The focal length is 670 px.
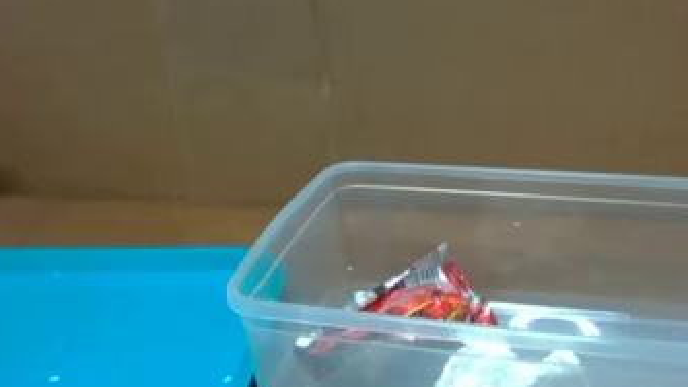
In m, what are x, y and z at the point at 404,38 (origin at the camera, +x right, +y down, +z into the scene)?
(0.053, -0.132, 0.575)

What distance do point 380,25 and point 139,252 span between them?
274 mm

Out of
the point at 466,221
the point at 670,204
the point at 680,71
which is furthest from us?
the point at 680,71

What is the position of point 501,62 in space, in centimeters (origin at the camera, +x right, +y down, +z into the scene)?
(13.4, -11.1, 56.4)

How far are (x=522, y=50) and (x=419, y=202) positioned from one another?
0.20m

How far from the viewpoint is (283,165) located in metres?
0.65

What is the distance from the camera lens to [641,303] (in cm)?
43.1

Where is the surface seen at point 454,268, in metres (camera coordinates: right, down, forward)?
(0.075, 0.051, 0.444)

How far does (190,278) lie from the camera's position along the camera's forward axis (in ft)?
1.74

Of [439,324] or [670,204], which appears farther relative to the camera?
[670,204]

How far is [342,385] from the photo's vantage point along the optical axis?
30.7 centimetres

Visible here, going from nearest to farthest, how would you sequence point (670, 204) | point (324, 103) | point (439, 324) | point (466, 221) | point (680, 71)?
point (439, 324) < point (670, 204) < point (466, 221) < point (680, 71) < point (324, 103)

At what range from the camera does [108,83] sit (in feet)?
2.16

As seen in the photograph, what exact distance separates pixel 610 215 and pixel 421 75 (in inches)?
9.07

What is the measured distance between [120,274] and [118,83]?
0.669 ft

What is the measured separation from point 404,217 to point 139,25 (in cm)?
33.0

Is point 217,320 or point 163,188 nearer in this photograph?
point 217,320

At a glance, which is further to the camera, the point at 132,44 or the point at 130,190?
the point at 130,190

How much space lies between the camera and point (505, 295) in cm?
45.6

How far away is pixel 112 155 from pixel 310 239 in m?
0.37

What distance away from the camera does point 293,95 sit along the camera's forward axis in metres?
0.62

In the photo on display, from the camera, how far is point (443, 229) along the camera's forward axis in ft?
1.47

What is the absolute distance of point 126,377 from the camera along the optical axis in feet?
1.37
